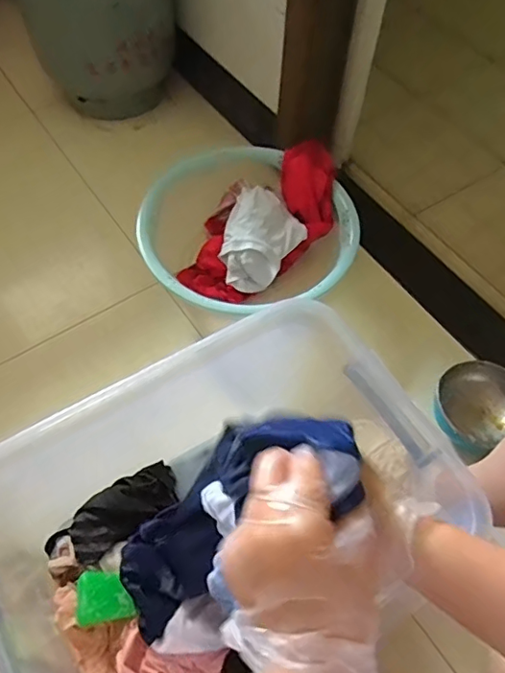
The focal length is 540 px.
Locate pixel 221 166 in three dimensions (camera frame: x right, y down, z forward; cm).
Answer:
(-5.9, -32.5, 103.1)

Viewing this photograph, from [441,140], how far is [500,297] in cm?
41.5

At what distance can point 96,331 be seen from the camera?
3.134 ft

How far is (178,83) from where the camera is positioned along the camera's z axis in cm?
128.5

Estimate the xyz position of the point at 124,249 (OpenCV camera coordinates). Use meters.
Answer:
(-0.249, -0.169, 1.050)

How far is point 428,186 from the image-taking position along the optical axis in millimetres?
1195

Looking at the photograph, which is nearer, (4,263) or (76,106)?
(4,263)

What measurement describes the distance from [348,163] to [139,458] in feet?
2.685

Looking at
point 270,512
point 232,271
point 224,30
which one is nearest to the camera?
point 270,512

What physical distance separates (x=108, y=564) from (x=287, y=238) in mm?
605

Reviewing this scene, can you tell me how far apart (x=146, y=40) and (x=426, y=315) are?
764 millimetres

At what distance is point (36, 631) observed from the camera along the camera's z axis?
0.643m

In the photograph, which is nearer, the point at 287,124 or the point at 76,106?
the point at 287,124

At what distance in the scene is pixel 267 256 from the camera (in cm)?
95.2

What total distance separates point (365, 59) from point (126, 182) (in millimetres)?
534

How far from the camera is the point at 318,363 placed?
856 mm

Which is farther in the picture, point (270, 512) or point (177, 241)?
point (177, 241)

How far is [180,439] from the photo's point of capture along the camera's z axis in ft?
2.656

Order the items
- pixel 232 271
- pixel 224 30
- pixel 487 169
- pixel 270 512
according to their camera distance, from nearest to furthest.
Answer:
1. pixel 270 512
2. pixel 232 271
3. pixel 224 30
4. pixel 487 169

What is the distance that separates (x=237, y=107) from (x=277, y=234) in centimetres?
39.3

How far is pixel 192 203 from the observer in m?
1.046

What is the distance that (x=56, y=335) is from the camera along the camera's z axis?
0.957m

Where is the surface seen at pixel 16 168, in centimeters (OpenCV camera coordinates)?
(-51.4, -36.7, 117.9)
